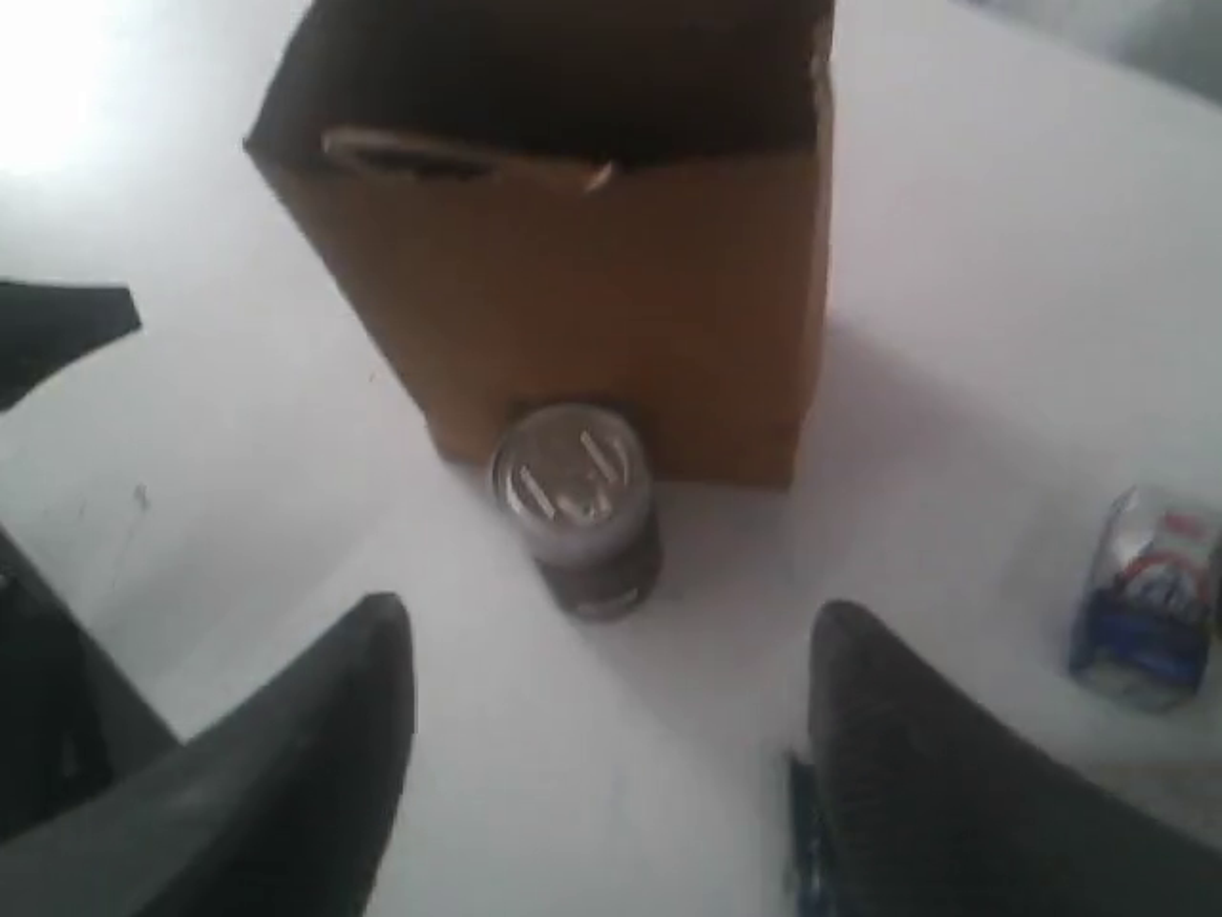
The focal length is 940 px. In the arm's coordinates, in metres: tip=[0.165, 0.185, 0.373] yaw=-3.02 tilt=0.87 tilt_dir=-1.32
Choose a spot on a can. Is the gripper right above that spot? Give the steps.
Can: pixel (577, 501)
Where the gripper would land: (711, 864)
Error right in the picture ≈ -0.047 m
Error up in the picture ≈ 0.136 m
Picture right, in the arm's axes = (cos(yaw), sin(yaw)) = (cos(-3.02), sin(-3.02)) = (-0.993, -0.121)
Picture up, in the arm's axes = (-sin(yaw), cos(yaw)) = (0.121, -0.993)
Move = error right × picture right + error up × picture up = -0.047 × (-0.993, -0.121) + 0.136 × (0.121, -0.993) = (0.063, -0.129) m
New position = tip + move = (0.165, 0.185) + (0.063, -0.129) = (0.228, 0.056) m
Distance to move = √(0.063² + (-0.129)²) = 0.144 m
Lined up (within 0.02 m)? 0.144 ≥ 0.02, so no
